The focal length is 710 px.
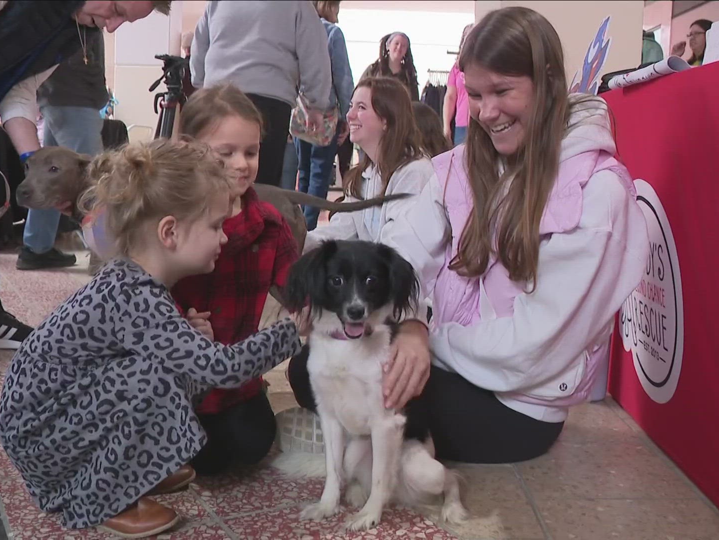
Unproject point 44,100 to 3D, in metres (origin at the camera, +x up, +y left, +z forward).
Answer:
(0.62, 1.15, 2.59)

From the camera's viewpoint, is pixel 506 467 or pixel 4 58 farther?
pixel 506 467

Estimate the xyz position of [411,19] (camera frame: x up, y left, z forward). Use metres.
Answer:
(3.83, -0.79, 10.86)

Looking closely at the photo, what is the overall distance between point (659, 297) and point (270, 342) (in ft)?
3.74

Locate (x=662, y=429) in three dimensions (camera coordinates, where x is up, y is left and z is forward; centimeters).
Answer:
(-45, -86, 202)

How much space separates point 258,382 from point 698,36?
118 inches

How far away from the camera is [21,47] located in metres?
1.33

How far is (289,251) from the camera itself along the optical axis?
1.97 m

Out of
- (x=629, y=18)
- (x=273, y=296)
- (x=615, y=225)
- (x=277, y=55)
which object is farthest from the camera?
(x=629, y=18)

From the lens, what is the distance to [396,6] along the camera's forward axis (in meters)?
10.6

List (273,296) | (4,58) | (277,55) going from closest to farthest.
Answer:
(4,58) < (273,296) < (277,55)

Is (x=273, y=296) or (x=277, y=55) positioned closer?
(x=273, y=296)

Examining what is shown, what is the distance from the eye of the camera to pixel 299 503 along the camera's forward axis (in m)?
1.70

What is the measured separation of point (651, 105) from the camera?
2039 mm

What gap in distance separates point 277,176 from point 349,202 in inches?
28.5

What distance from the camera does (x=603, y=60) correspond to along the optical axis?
224 cm

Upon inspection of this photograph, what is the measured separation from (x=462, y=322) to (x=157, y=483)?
88 cm

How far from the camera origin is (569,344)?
5.69ft

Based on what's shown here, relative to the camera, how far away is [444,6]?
10.7 meters

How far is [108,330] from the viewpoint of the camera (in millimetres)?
1398

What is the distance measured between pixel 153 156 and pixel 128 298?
306 millimetres

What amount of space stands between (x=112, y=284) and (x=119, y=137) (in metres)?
1.34

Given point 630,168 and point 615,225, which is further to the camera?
point 630,168
